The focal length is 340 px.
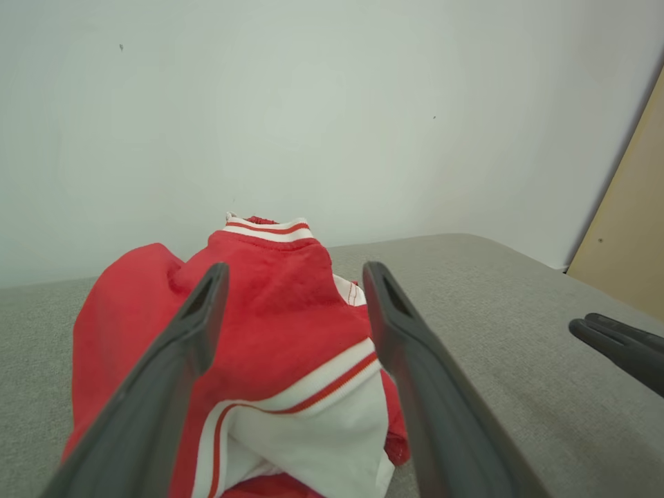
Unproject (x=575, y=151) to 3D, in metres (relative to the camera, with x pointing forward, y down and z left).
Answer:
(0.963, -0.261, -0.648)

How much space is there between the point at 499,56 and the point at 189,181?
2.206ft

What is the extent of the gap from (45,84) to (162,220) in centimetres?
21.8

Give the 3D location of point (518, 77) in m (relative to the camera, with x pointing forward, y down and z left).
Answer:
(0.760, -0.371, -0.400)

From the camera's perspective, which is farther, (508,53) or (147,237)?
(508,53)

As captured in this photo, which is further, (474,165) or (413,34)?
(474,165)

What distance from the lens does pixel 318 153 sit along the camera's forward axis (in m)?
0.592

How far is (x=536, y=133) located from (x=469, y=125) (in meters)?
0.218

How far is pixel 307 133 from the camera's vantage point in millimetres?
564

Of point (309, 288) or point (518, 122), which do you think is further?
point (518, 122)

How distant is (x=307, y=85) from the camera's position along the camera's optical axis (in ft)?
1.745

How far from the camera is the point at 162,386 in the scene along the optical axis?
64 millimetres

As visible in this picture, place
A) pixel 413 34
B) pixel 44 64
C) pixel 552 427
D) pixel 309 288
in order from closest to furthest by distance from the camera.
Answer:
pixel 309 288 → pixel 552 427 → pixel 44 64 → pixel 413 34

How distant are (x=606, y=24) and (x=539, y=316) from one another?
71.8cm

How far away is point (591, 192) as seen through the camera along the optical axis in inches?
40.35

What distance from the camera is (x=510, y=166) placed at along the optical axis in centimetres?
87.0

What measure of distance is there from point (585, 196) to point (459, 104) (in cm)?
57.8

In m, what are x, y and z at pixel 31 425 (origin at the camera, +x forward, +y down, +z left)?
(0.174, 0.104, 0.175)

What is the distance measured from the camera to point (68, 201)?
0.401m

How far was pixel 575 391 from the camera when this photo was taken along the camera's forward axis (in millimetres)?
323

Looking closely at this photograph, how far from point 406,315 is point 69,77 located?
480 millimetres

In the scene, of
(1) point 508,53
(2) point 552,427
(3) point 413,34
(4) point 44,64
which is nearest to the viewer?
(2) point 552,427

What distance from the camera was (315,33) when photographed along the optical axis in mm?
507
